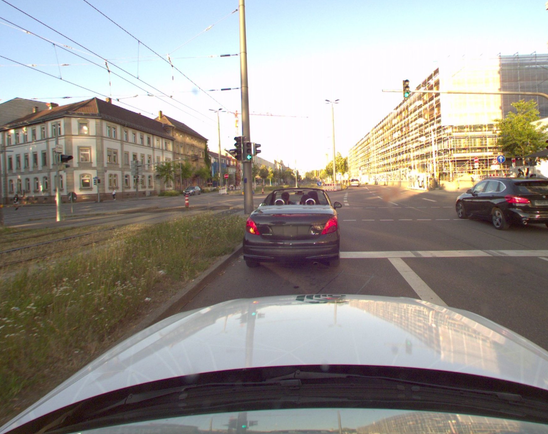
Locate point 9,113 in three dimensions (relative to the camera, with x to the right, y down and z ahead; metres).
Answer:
(-46.96, -18.73, 60.84)

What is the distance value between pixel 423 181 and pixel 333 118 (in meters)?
14.8

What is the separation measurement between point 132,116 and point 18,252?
5891 cm

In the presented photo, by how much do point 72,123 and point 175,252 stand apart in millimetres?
49264

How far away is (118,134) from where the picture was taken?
51662mm

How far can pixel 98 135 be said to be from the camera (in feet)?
155

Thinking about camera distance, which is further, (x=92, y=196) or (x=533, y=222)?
(x=92, y=196)

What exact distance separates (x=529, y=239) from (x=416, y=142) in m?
67.3

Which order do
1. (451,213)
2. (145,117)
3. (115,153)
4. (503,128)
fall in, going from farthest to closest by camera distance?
(145,117), (115,153), (503,128), (451,213)

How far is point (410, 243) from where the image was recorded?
701cm

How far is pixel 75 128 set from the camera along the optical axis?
4621 centimetres

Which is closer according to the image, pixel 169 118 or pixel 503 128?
pixel 503 128

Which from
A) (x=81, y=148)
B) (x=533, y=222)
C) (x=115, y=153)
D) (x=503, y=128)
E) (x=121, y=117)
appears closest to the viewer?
(x=533, y=222)

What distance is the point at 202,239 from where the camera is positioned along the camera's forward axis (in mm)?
7171

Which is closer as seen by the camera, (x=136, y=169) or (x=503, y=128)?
(x=503, y=128)

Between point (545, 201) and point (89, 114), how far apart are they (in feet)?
177

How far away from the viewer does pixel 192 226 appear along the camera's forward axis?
8.18 m

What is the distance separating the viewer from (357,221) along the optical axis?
35.8 feet

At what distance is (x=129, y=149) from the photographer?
55.0m

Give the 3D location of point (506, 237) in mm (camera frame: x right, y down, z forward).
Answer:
(5958, 547, 7200)

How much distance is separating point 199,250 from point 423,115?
7182 centimetres

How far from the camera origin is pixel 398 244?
686 centimetres

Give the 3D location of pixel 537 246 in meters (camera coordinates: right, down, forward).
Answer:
(5.88, 0.68, 6.21)
